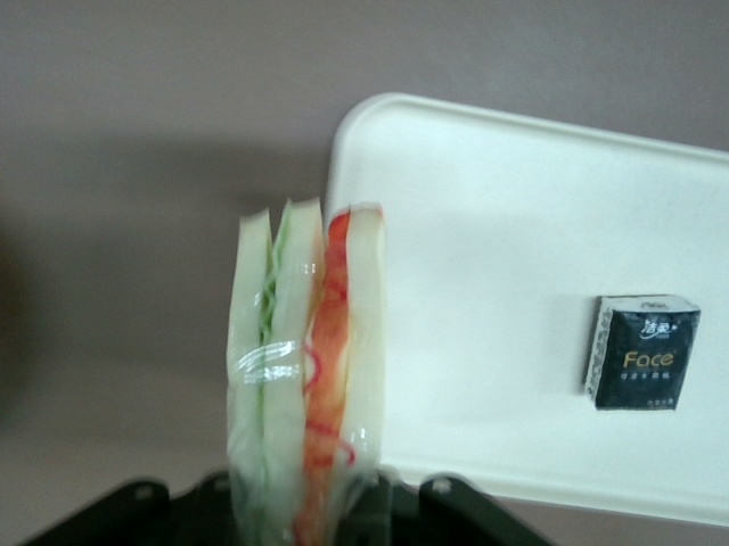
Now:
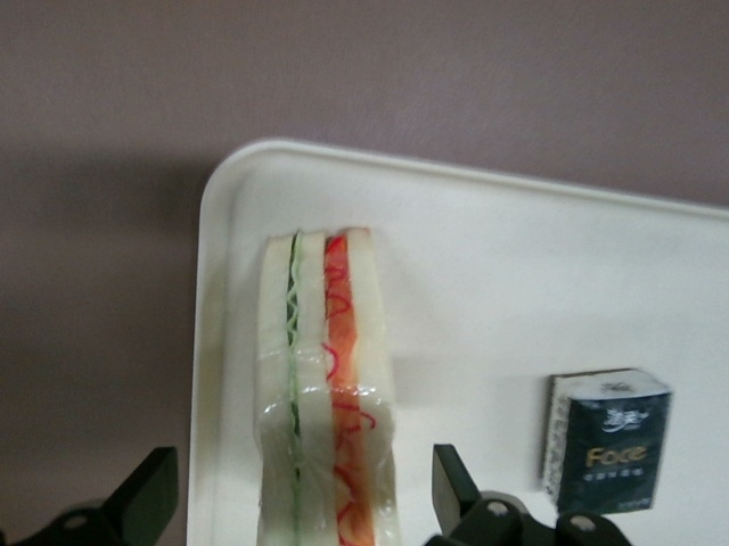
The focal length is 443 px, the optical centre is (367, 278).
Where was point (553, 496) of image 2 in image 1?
[592, 394]
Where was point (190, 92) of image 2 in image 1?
[330, 56]
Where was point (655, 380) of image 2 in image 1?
[687, 302]
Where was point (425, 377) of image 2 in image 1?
[494, 290]
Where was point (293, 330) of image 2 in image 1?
moved
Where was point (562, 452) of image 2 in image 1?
[603, 356]
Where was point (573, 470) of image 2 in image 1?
[611, 369]
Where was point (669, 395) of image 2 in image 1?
[698, 312]
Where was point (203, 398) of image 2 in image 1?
hidden
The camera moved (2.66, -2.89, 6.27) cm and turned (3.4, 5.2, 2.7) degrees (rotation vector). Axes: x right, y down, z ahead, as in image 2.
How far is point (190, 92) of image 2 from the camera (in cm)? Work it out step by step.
In image 1: (330, 56)
Lens distortion: small
Corrected for the turn = (330, 56) rotated by (-3.4, -5.2, -2.7) degrees = (281, 88)
Shift in x = 281 − 190 = 91 px
Pixels from centre = 281 − 367 = -86 px
Depth = (focal length × move right − pixels from centre × move ahead) / shift = (443 × 2.66 − (-86) × 6.27) / 91 = (1178.38 − (-539.22)) / 91 = 1717.6 / 91 = 18.9 cm
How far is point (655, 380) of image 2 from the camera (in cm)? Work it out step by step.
In image 1: (687, 302)
Lens distortion: small
Corrected for the turn = (687, 302) rotated by (-3.4, -5.2, -2.7) degrees = (632, 313)
Shift in y = 313 − 380 = -67 px
Pixels from centre = 313 − 278 = 35 px
Depth = (focal length × move down − pixels from centre × move ahead) / shift = (443 × (-2.89) − 35 × 6.27) / (-67) = (-1280.27 − 219.45) / (-67) = -1499.72 / (-67) = 22.4 cm
